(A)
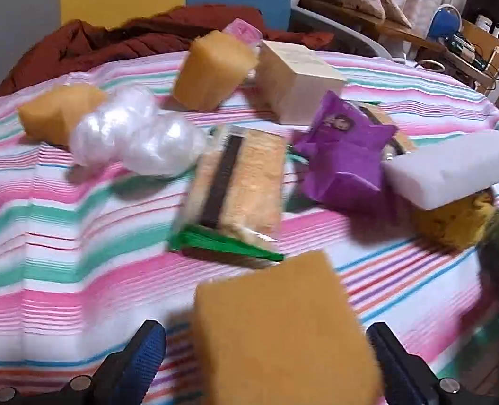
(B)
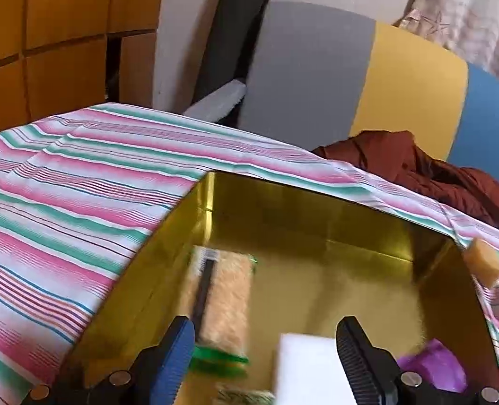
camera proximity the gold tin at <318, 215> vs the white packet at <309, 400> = white packet
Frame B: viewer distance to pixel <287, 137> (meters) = 0.978
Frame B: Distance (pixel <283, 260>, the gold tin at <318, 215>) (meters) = 0.061
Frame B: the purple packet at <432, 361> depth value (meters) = 0.155
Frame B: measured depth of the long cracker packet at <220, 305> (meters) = 0.194
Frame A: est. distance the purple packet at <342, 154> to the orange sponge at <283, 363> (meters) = 0.130
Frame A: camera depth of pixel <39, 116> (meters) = 0.184
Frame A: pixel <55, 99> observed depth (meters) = 0.195
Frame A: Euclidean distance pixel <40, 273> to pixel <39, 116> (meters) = 0.136
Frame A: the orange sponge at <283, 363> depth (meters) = 0.077
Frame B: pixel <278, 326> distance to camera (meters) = 0.210
